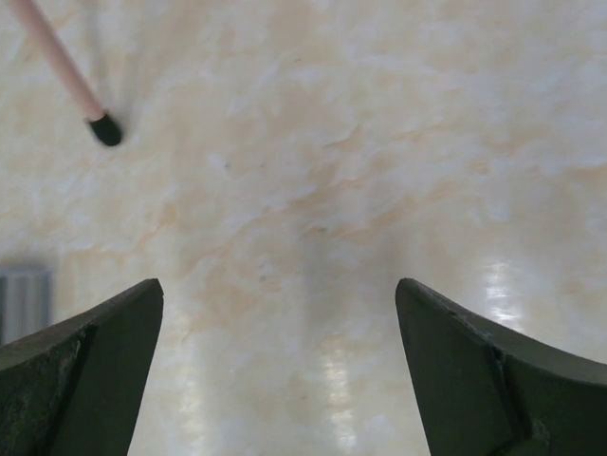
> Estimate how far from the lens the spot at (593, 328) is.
Approx. 22.8 cm
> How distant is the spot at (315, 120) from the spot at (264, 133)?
Approx. 3.7 cm
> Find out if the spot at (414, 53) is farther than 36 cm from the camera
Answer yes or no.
No
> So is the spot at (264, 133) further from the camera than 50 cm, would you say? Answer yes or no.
No
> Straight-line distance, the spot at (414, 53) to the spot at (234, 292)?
Approx. 19.7 cm
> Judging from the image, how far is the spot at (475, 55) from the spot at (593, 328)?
Approx. 17.2 cm
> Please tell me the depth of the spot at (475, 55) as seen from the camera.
Approx. 25.6 cm
